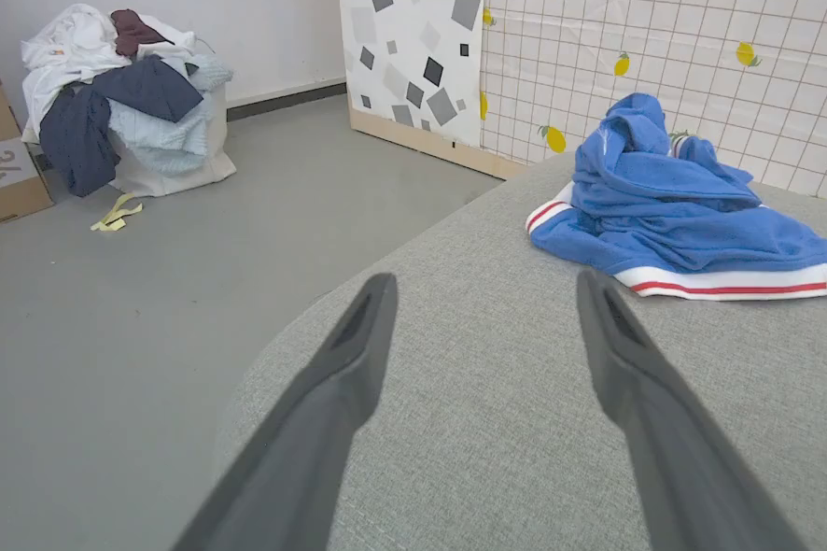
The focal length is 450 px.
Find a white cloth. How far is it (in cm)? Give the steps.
Position in the image: (70, 54)
Opposite edges: (24, 94), (112, 23)
Apparent span = √((112 − 24)² + (94 − 23)²) = 113 px
Real span ≈ 26.2 cm
Distance = focal length × real span ÷ apparent span = 450 × 26.2 ÷ 113 = 104.3 cm
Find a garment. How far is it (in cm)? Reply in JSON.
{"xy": [659, 218], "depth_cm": 29.7}
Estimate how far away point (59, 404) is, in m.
0.652
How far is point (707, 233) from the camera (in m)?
0.291
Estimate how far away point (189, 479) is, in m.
0.564
